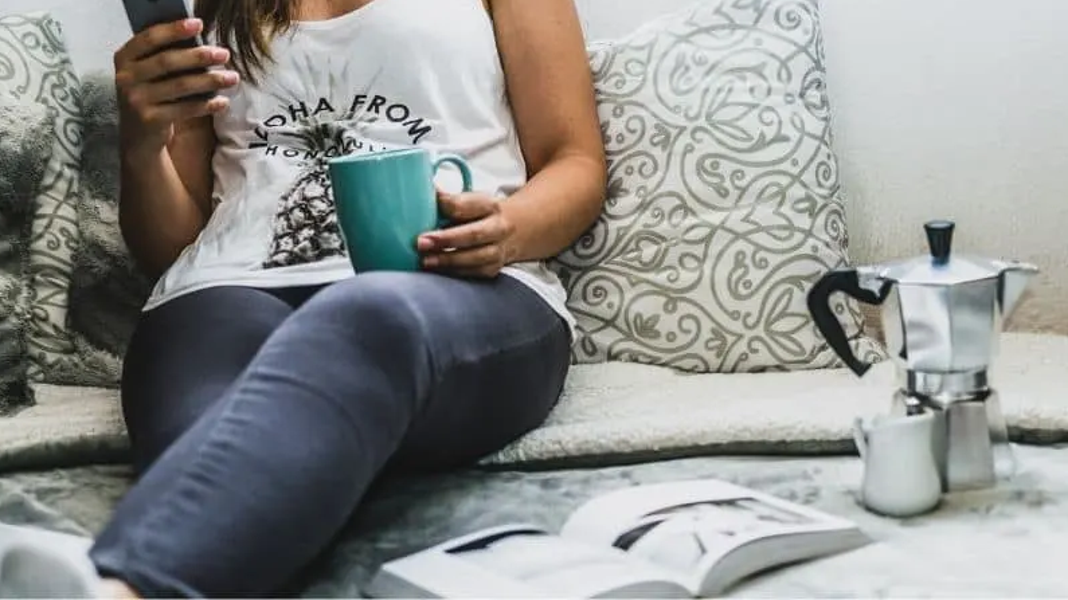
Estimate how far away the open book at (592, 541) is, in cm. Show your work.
Edges: (429, 547), (866, 544)
Real span: about 28.0 cm
Apparent span = sqrt((866 - 429)^2 + (547 - 544)^2) = 437 px
Focal length: about 1350 px
Depth = focal length * real span / apparent span = 1350 * 28.0 / 437 = 86.5 cm
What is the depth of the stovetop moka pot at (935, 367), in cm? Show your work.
Edges: (945, 219), (945, 491)
Real span: about 19.4 cm
Apparent span = 491 - 219 = 272 px
Depth = focal length * real span / apparent span = 1350 * 19.4 / 272 = 96.3 cm
